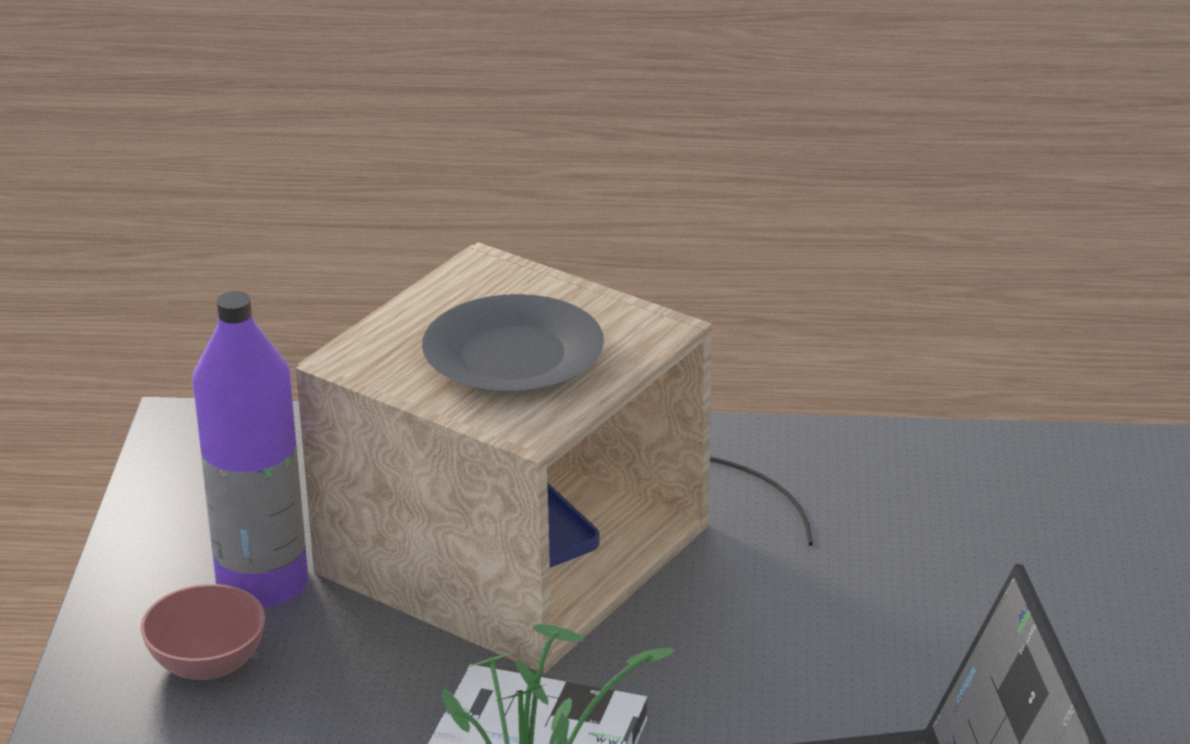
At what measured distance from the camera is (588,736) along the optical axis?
227.1 centimetres

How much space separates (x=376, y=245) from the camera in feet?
15.78

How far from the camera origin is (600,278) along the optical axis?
4698 mm

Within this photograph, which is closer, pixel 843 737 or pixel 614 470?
pixel 843 737

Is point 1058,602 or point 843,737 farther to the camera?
point 1058,602

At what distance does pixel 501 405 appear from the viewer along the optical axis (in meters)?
2.34

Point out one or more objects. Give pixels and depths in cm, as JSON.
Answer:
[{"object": "plate", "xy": [512, 342], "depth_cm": 241.8}, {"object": "bottle", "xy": [250, 458], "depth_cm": 238.3}]

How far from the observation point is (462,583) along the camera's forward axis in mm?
2394

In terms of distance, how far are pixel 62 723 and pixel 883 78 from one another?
332.2 cm

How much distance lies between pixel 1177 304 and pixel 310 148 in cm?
168.9

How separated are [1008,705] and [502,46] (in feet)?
11.50

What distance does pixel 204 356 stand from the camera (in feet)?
7.75

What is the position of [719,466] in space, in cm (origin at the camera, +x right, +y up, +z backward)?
(12.5, -9.5, -265.9)

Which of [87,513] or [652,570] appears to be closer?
[652,570]

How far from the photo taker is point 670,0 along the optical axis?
568.2cm

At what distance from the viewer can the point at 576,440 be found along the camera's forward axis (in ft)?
7.56

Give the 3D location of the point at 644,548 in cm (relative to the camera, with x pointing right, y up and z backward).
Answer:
(4.8, -16.9, -252.3)

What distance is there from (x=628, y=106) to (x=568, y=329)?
288.1cm
